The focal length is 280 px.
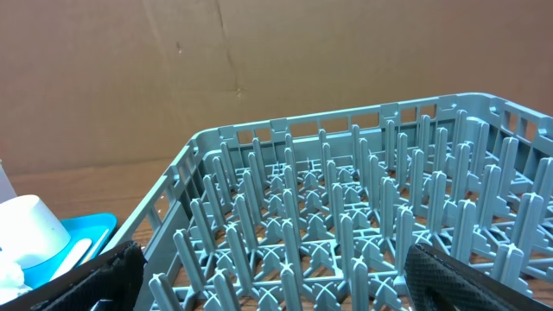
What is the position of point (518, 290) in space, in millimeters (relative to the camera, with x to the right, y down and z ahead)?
(211, 117, 239)

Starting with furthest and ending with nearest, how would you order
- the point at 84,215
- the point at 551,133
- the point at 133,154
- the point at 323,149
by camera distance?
the point at 133,154 → the point at 84,215 → the point at 323,149 → the point at 551,133

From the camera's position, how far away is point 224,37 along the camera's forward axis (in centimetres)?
54.9

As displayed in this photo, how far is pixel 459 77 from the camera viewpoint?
0.539 m

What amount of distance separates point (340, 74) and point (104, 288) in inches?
21.68

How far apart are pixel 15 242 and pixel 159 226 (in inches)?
8.74

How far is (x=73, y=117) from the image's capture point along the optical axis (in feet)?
2.169

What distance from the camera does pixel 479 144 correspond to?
1.342 feet

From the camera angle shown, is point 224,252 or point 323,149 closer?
point 224,252

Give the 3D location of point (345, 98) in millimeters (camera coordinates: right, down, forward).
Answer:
(147, -116, 577)

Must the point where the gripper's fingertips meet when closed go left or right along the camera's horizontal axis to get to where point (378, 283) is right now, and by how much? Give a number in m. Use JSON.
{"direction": "right", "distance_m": 0.096}

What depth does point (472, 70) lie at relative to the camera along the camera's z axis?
1.742 feet

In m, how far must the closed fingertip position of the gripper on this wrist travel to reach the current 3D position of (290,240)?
0.179

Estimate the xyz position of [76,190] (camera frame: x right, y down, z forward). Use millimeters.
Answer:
(-432, 79, 608)

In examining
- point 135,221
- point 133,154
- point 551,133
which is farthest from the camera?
point 133,154

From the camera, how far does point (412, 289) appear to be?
0.092m

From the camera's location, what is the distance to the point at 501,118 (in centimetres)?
39.5

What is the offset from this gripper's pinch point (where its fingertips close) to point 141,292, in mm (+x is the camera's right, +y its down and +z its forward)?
(-128, 99, 175)

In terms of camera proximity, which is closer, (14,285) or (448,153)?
(14,285)

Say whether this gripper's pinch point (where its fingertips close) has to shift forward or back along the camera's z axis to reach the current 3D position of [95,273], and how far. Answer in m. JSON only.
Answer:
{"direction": "back", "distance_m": 0.024}

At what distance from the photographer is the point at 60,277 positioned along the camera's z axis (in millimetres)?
67

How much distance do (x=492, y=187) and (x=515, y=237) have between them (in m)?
0.053

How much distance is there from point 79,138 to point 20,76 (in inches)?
6.92

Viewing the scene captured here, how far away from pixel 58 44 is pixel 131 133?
0.759 feet

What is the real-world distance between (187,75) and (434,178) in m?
0.495

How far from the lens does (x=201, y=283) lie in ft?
0.961
